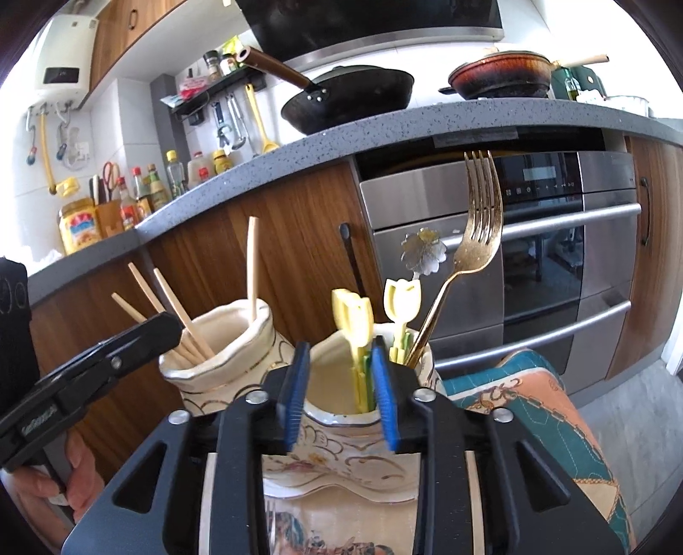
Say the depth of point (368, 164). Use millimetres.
About 372 millimetres
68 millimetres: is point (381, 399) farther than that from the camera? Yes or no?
Yes
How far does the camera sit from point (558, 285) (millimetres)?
About 368 millimetres
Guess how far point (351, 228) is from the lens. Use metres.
About 0.387 metres
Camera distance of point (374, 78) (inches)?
About 17.4 inches
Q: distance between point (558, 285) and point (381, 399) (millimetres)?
About 482 millimetres
